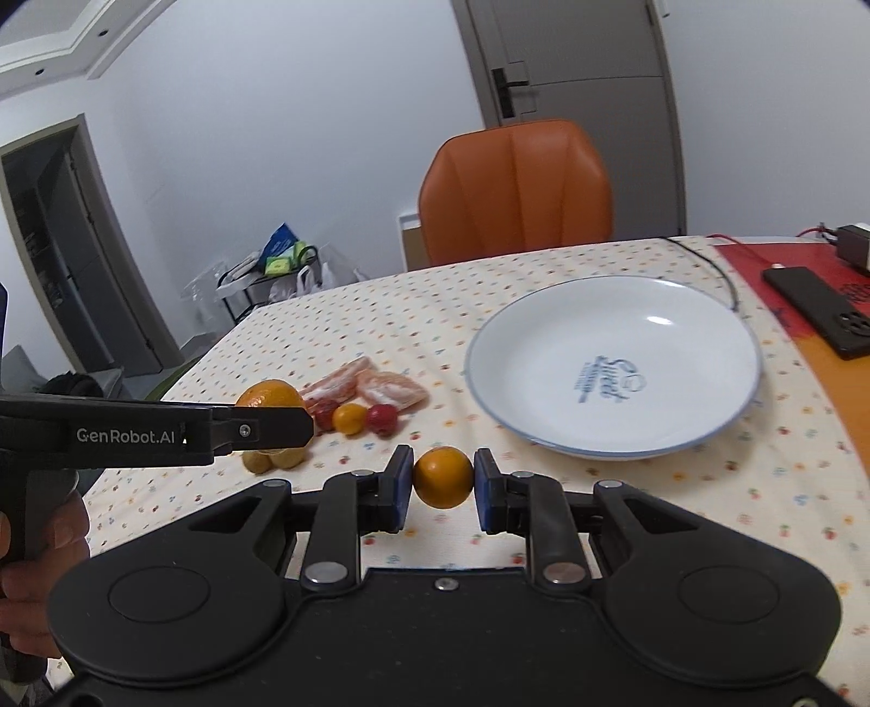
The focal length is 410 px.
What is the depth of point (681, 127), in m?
1.36
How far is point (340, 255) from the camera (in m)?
1.90
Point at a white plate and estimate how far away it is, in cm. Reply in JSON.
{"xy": [620, 366], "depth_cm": 28.6}
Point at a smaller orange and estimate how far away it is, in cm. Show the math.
Position in the image: (348, 418)
Edges: (332, 416), (365, 421)
Apparent size = sqrt((365 - 332)**2 + (421 - 416)**2) = 33 px
Physical size ~ 2.6 cm
Distance = focal length * physical size / apparent size = 410 * 2.6 / 33 = 32.3 cm
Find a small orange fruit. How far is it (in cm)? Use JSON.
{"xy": [442, 472], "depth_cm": 12.4}
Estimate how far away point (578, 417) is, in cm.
25.8
